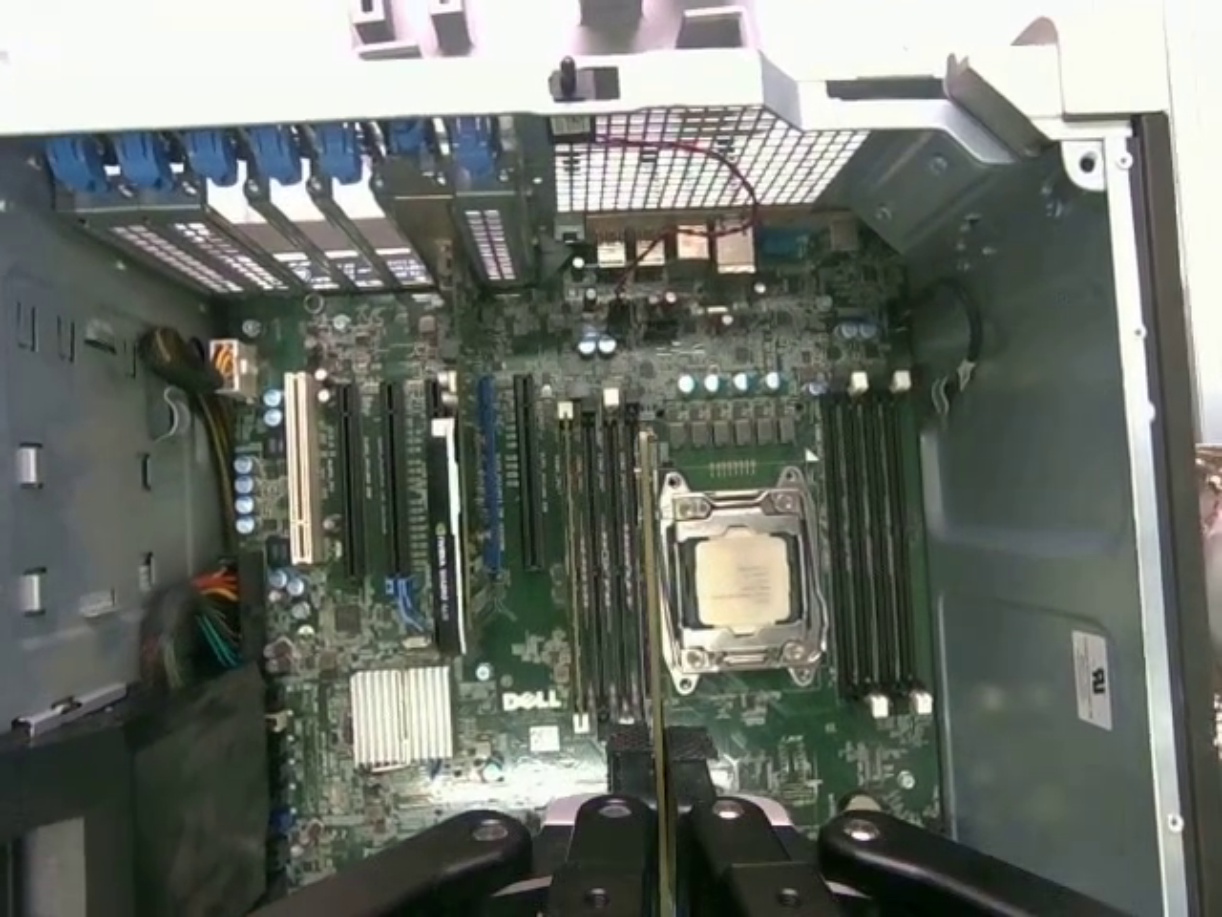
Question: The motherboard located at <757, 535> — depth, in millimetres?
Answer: 352 millimetres

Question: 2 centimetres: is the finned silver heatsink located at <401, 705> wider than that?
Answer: Yes

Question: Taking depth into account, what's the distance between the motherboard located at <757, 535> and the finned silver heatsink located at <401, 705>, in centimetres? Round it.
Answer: 18 centimetres

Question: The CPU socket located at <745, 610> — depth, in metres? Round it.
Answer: 0.35 metres

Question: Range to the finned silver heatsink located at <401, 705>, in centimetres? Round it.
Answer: 34 centimetres

